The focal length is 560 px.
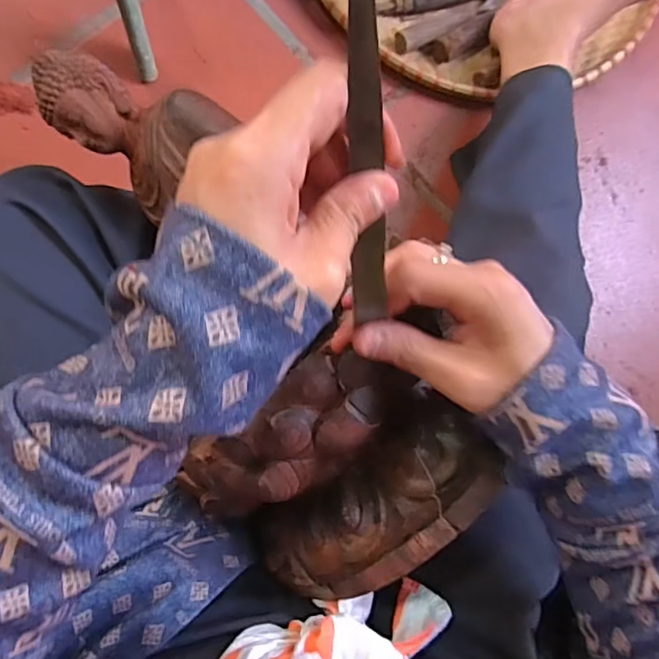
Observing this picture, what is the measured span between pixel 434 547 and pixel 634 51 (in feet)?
2.303

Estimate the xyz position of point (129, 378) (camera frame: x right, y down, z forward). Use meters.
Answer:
(-0.067, 0.017, 0.182)

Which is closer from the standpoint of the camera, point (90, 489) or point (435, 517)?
point (90, 489)

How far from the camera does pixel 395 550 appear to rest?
31.1cm

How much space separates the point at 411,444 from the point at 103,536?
0.177 m

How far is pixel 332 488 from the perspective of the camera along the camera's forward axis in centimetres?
34.0

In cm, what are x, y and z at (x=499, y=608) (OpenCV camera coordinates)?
(10.9, 18.2, 37.7)

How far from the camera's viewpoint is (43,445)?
181mm

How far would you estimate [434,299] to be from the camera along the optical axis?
263mm

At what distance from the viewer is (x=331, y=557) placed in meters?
0.329

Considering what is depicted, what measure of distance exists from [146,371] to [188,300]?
0.030 m

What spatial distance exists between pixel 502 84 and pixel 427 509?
53.2cm

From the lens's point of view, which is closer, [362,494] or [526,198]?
[362,494]

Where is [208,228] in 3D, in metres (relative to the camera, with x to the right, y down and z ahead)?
(-0.038, -0.031, 0.173)

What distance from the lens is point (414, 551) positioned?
308 millimetres

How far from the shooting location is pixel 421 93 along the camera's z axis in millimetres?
693

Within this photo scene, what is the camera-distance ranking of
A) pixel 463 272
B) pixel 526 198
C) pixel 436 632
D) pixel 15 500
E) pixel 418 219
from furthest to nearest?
pixel 418 219 > pixel 526 198 > pixel 436 632 > pixel 463 272 > pixel 15 500

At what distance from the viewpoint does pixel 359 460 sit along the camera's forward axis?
34.0 centimetres

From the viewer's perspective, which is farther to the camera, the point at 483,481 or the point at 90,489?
the point at 483,481

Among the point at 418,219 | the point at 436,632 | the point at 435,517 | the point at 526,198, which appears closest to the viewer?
the point at 435,517

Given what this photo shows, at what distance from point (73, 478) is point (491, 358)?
18.6cm

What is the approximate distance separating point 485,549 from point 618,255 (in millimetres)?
478

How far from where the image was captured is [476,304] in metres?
0.263
